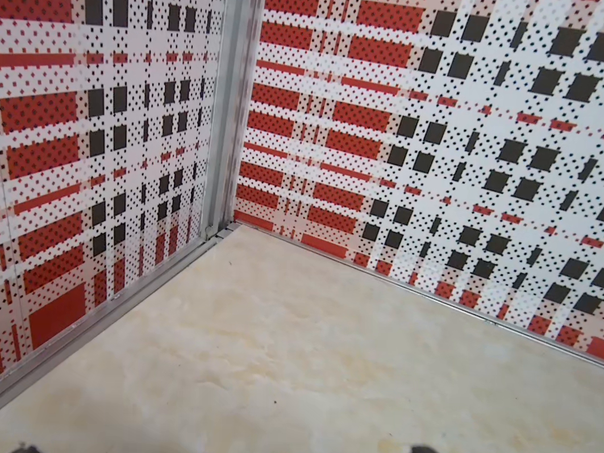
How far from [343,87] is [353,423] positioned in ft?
1.190

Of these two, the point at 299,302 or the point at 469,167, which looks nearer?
the point at 299,302

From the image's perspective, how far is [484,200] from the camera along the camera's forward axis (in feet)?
1.688

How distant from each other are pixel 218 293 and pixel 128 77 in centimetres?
22.2

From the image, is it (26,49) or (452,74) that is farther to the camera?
(452,74)

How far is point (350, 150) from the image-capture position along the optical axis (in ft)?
1.739

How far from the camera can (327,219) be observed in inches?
22.56

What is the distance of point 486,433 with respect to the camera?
0.343 meters

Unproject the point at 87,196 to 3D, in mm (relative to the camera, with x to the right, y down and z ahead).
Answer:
(-205, -28, 335)

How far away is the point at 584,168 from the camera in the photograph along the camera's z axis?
18.87 inches

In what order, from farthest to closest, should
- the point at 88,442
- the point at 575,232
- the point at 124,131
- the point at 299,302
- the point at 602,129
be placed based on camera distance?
the point at 575,232
the point at 602,129
the point at 299,302
the point at 124,131
the point at 88,442

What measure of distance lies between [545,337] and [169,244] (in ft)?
1.600

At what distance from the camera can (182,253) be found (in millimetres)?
541

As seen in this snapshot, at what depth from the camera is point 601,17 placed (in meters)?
0.431

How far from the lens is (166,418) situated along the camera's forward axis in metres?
0.260

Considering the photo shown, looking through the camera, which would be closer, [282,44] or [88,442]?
[88,442]

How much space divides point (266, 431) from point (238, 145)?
38.1cm

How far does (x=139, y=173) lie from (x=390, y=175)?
314 millimetres

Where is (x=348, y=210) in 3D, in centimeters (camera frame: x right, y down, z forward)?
(5.8, -2.0, 56.1)

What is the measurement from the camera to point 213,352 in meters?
0.329

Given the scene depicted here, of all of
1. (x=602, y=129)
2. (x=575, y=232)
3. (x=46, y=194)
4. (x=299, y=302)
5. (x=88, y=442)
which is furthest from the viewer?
(x=575, y=232)

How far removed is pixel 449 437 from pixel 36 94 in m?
0.406

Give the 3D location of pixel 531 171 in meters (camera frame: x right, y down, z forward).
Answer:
(0.243, -0.054, 0.492)
